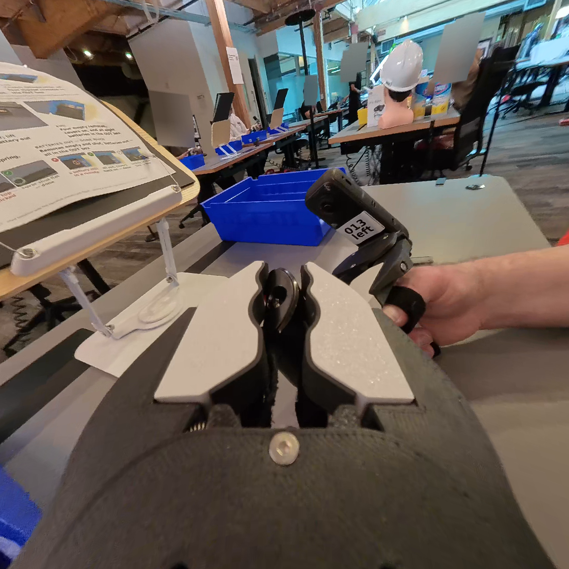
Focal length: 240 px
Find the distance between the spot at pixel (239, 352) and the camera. 0.07 m
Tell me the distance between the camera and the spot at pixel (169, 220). 3.73 m
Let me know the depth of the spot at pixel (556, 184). 2.13 m
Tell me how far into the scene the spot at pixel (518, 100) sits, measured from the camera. 4.60 m
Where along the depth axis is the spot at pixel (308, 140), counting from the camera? 4.51 m
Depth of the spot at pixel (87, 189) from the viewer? 0.29 m
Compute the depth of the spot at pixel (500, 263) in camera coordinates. 0.22 m
